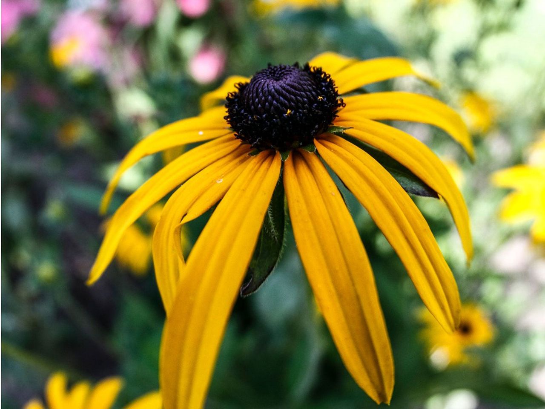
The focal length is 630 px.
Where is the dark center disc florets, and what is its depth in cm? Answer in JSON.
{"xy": [282, 106], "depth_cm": 10.5}
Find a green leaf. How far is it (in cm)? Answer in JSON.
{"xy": [268, 243], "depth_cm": 9.3}
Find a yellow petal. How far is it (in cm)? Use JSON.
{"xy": [340, 274], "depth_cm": 8.5}
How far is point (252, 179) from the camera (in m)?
0.095
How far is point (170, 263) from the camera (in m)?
0.095
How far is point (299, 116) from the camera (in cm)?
10.3
